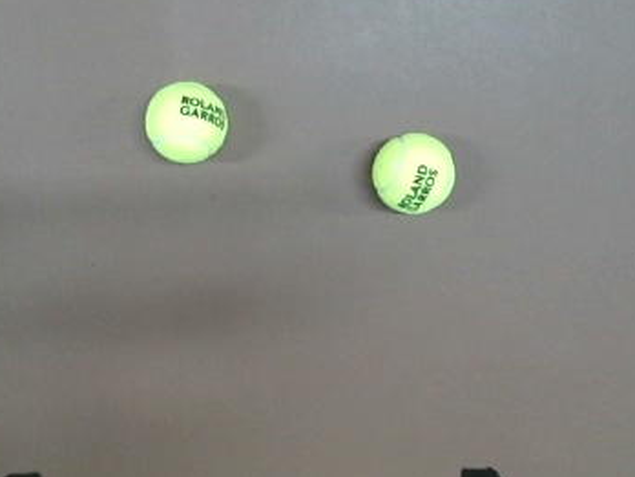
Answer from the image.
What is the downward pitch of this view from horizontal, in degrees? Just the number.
78

